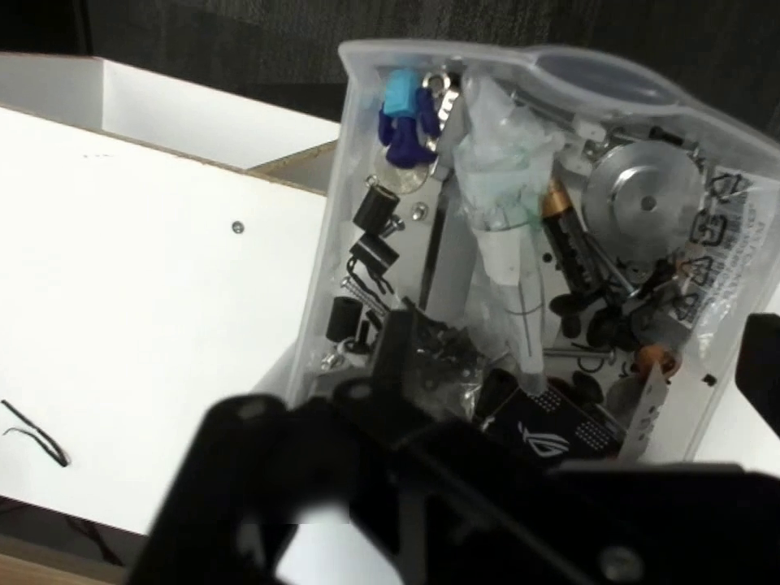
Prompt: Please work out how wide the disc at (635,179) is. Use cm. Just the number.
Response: 4.0

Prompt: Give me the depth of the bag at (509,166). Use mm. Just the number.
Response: 209

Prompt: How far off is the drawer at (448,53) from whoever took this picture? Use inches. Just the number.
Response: 7.3

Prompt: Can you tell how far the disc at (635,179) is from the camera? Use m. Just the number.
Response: 0.217

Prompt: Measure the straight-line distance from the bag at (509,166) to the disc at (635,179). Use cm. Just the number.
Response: 4.7

